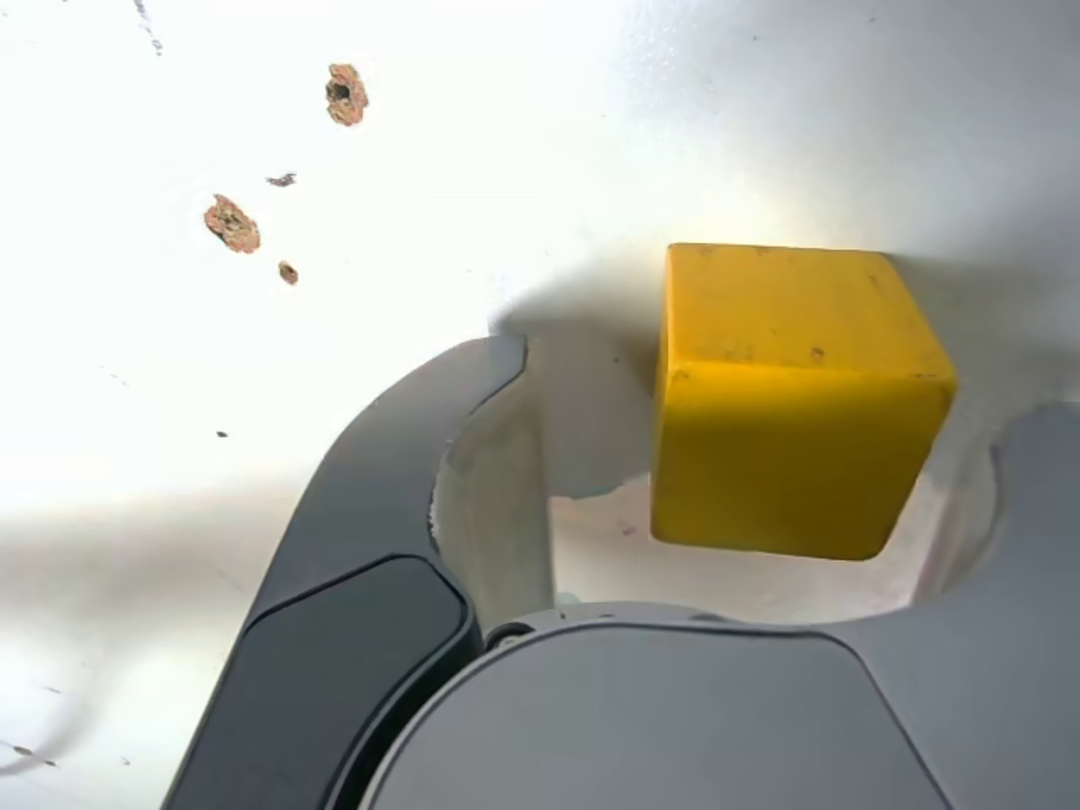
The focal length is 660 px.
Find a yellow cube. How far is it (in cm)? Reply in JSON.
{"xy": [793, 407], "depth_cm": 9.2}
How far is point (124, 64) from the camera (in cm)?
11.9
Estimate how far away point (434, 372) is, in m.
0.106
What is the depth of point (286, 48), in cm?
11.3
